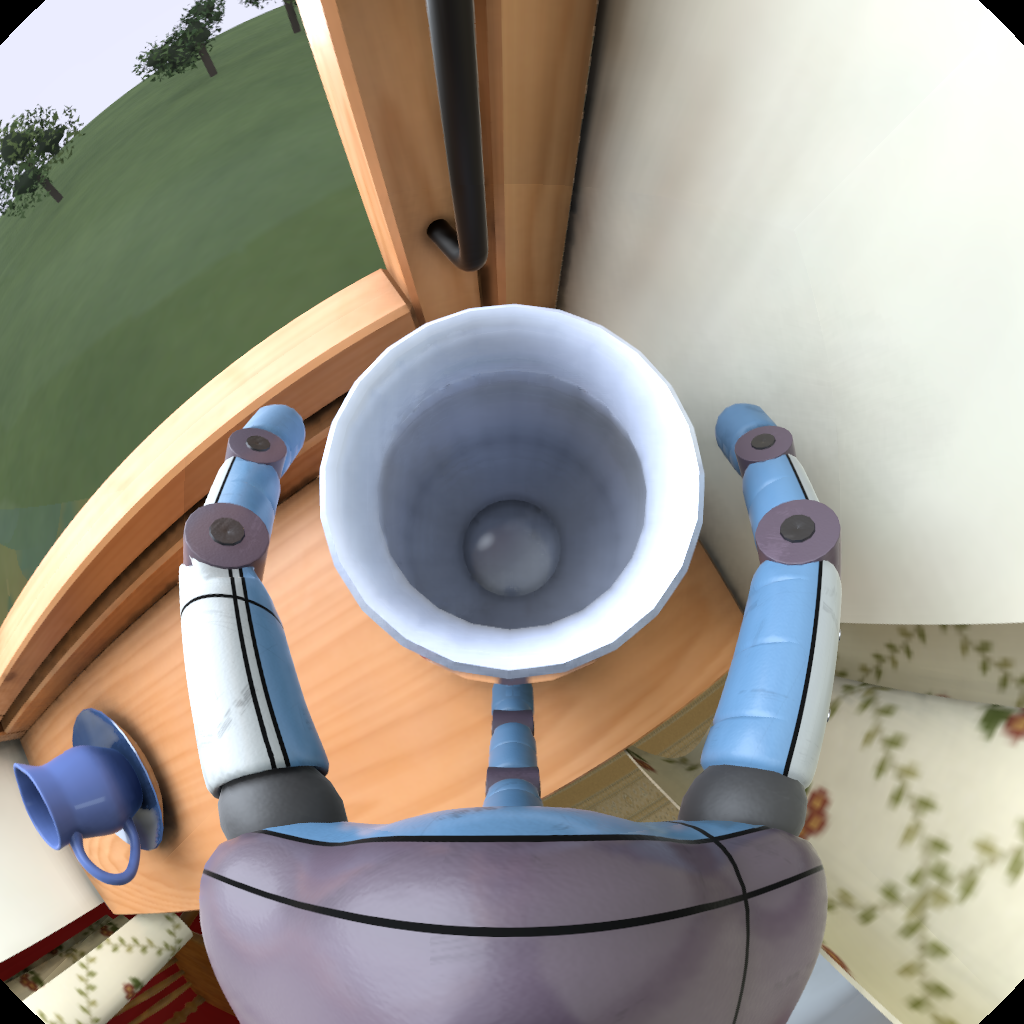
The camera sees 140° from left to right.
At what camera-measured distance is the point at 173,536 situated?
7.79 inches

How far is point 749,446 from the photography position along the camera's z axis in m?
0.093

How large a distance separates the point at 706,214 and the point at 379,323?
0.484ft

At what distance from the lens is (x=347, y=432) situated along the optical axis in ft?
0.271

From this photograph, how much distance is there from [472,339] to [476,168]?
0.055m

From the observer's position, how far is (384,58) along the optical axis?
0.206ft

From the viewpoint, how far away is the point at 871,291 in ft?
0.218

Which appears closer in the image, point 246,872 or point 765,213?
point 246,872

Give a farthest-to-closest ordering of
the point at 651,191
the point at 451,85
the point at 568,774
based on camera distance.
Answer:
1. the point at 568,774
2. the point at 651,191
3. the point at 451,85

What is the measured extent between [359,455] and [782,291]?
4.96 inches

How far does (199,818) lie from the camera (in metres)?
0.191

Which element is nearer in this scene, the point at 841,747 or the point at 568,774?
the point at 841,747

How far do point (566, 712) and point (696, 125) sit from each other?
265mm

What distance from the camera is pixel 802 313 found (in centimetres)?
9.2

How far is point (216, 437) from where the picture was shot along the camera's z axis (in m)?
0.168

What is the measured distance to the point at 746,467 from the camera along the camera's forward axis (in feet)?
0.301

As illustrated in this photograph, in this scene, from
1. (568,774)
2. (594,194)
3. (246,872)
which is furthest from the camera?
(568,774)

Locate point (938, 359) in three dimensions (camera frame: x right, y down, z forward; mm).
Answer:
(103, -37, 58)

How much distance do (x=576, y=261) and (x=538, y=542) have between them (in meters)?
0.149

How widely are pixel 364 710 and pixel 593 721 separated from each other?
13.2cm

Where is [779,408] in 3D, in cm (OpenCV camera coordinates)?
(9.5, -3.7, 12.4)

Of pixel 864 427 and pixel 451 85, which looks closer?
pixel 451 85

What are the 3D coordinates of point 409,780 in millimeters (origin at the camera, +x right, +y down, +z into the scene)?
(-60, 158, 205)
